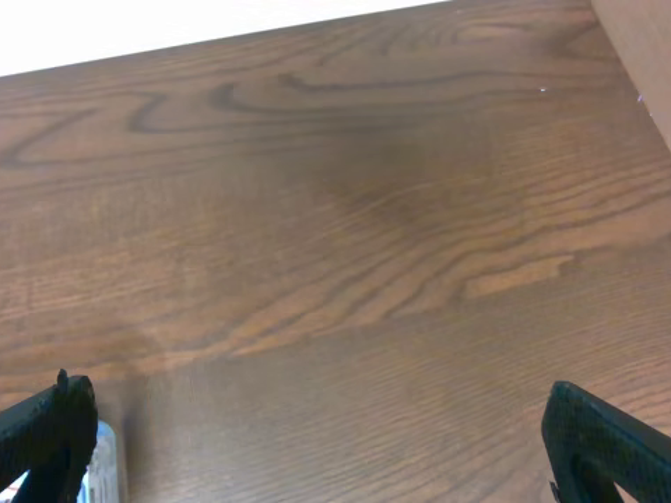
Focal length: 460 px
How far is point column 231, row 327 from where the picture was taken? 409 millimeters.
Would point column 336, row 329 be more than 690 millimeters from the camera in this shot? No.
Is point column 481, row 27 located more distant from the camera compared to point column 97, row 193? Yes.
